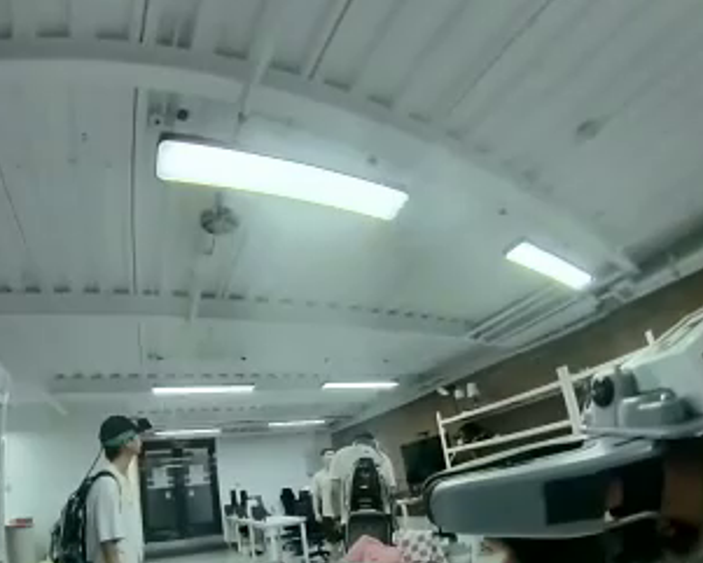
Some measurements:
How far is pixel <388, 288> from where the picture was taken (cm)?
349.1 centimeters
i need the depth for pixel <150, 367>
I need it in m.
3.930 meters
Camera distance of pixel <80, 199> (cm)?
178.9 centimeters
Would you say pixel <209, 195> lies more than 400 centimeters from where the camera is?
no
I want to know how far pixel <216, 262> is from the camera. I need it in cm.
264.3 centimeters
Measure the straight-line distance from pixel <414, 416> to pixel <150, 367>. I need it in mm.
4091 millimeters
